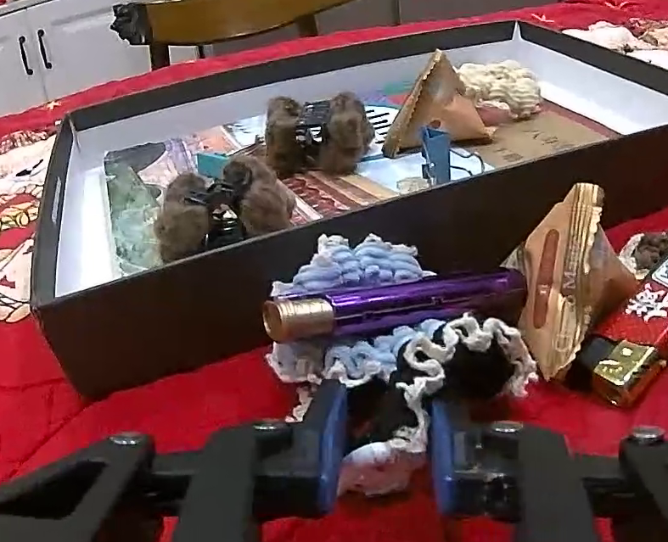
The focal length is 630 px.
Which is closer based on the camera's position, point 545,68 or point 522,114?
point 522,114

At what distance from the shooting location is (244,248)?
0.631 ft

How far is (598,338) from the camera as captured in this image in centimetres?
17.8

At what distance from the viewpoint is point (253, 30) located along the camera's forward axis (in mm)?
1078

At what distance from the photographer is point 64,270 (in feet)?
0.774

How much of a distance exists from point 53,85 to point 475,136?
62.04 inches

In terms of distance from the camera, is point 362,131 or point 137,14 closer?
point 362,131

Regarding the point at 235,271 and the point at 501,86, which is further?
the point at 501,86

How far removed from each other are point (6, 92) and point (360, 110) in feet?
5.207

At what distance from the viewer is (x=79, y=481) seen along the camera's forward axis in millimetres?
88

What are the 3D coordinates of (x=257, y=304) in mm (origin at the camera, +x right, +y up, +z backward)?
(-25, -11, -204)

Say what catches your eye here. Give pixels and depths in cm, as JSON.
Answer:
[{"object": "purple tube", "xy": [397, 301], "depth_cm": 18.0}, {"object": "blue scrunchie", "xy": [367, 259], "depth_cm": 19.6}, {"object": "brown triangular packet", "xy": [440, 102], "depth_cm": 30.5}]

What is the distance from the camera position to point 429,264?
0.221m

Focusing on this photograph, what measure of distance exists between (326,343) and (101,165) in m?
0.232

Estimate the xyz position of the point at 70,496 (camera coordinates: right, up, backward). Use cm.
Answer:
(-4.0, -3.4, -8.6)

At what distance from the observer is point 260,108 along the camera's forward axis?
383 millimetres

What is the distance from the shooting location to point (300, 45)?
0.561m
